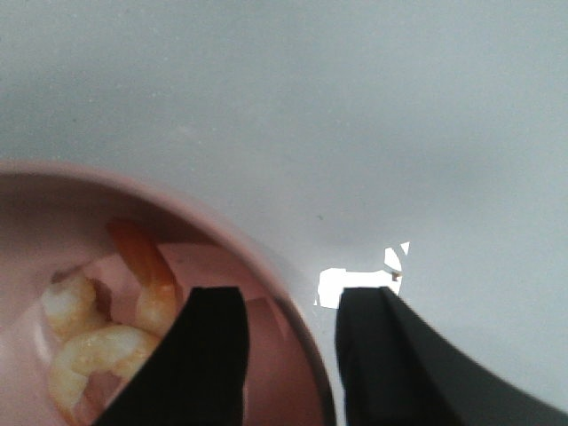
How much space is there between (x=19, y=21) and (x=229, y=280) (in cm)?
11.3

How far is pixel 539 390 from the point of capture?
0.565 feet

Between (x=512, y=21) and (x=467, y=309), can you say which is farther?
(x=467, y=309)

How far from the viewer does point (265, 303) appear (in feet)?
0.515

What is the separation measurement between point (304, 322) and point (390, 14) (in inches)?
4.44

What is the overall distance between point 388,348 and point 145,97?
11.3 centimetres

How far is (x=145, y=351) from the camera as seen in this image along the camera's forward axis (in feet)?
0.492

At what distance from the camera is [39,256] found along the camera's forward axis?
0.493 ft

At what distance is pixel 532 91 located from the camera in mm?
148

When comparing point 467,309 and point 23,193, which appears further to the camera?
point 467,309

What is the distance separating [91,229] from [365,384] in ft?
0.361

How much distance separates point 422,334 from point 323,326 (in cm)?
8.2

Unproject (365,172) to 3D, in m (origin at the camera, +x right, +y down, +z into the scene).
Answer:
(0.030, -0.011, 0.155)

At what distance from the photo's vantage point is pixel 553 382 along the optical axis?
17.1cm

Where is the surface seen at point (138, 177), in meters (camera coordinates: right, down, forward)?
(-0.051, -0.009, 0.157)

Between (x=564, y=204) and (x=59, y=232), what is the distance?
176mm

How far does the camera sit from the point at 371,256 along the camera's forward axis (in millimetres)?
162

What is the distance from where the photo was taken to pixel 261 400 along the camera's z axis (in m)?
0.157

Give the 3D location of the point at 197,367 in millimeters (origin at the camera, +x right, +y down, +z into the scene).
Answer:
(-16, 31, 83)

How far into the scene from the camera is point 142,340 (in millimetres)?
149
